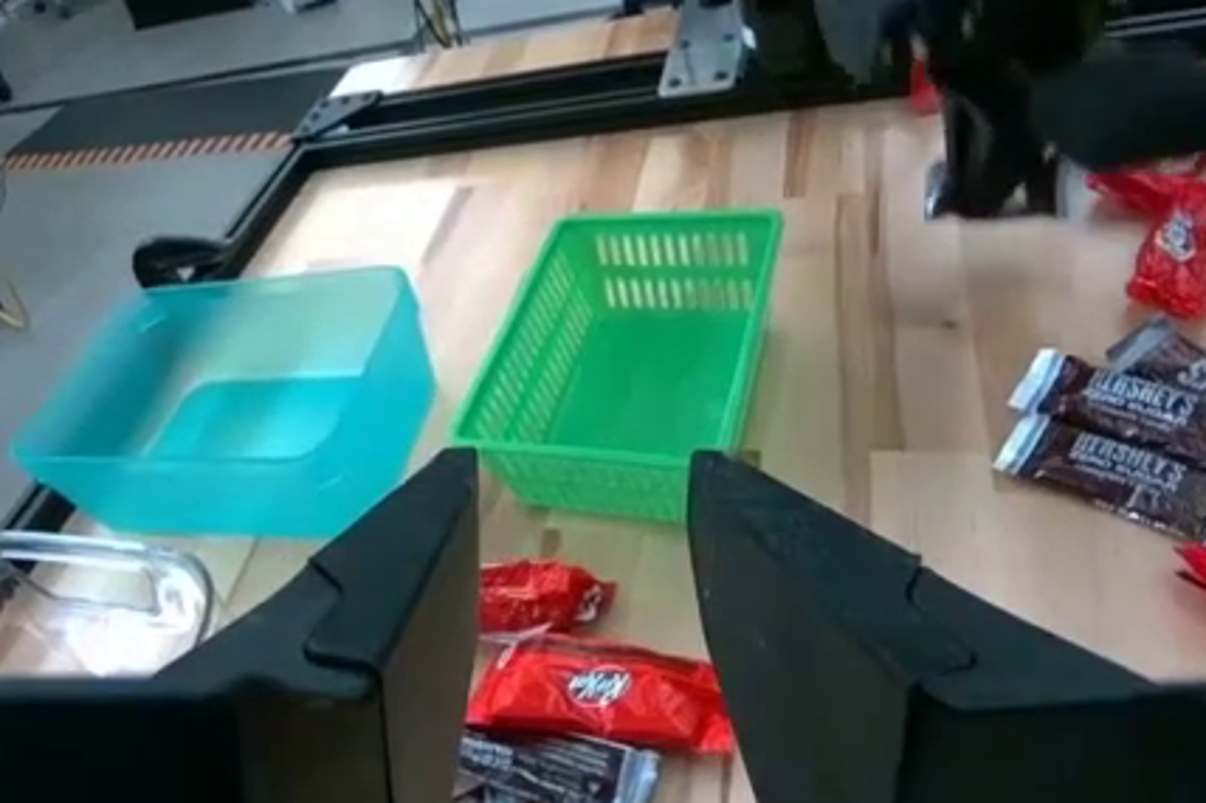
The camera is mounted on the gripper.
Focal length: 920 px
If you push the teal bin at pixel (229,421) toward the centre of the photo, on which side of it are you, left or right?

left

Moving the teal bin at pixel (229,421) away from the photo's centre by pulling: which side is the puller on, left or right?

left

